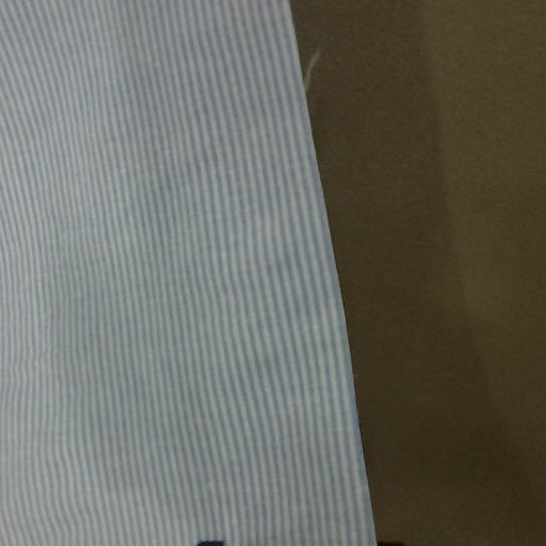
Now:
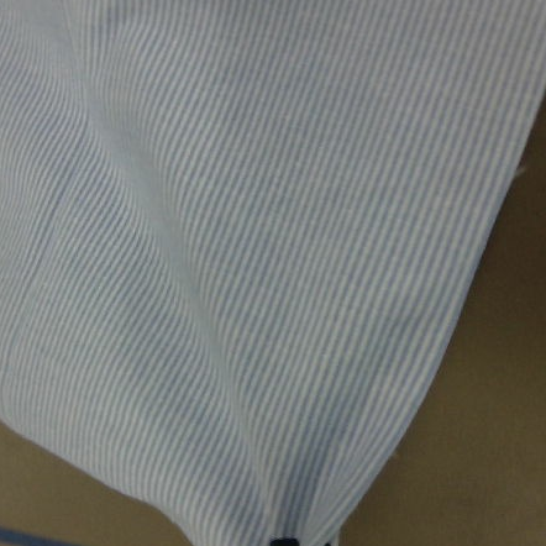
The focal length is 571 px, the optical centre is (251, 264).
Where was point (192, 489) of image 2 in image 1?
out of view
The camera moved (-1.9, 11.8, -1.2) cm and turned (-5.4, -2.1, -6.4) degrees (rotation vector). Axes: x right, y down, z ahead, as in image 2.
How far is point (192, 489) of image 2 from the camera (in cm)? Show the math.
Match in image 1: out of view, so can't triangulate
Depth: about 19.1 cm
